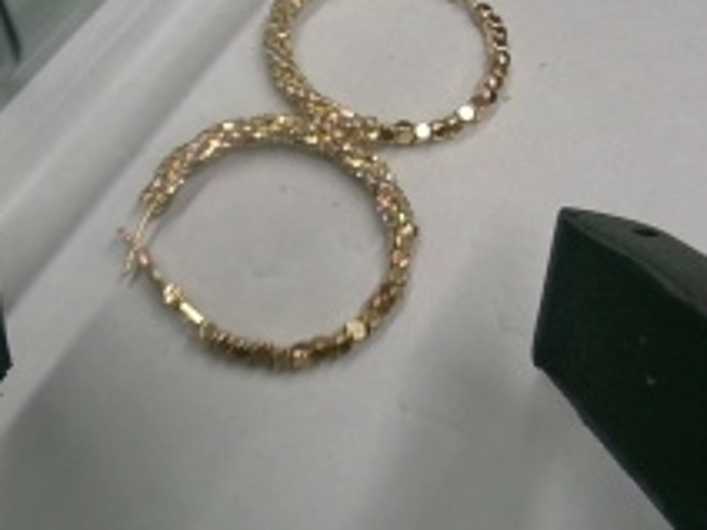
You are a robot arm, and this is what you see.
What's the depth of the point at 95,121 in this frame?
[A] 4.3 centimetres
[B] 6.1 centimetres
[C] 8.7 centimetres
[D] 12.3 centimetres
D
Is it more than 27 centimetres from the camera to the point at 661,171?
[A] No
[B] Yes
A
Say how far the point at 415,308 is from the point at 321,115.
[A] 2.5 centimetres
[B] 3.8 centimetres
B
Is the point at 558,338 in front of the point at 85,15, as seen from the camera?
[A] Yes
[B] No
A
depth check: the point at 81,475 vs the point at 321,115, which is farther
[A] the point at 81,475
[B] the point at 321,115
B
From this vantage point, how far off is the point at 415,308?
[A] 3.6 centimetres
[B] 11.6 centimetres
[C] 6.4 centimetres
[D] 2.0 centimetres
B
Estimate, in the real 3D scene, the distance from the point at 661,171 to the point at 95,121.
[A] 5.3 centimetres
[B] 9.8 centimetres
B
